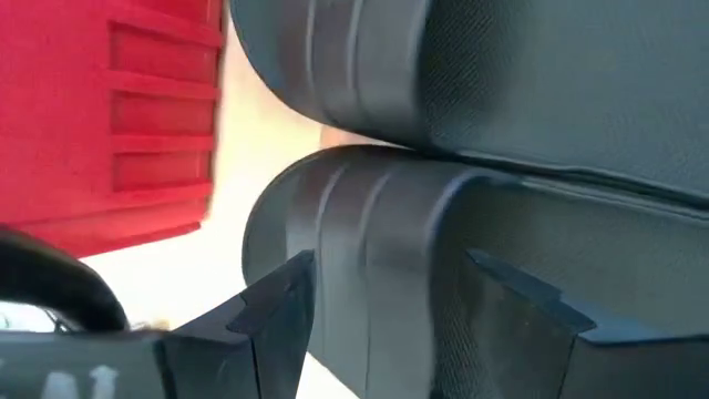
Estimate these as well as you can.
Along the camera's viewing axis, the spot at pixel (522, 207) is 116 millimetres out.
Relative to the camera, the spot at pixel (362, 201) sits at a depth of 122 millimetres.
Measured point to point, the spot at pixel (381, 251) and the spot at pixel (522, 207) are 48 millimetres apart.
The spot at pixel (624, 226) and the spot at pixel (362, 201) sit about 81 millimetres from each other.
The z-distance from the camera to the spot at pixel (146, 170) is 203 millimetres.
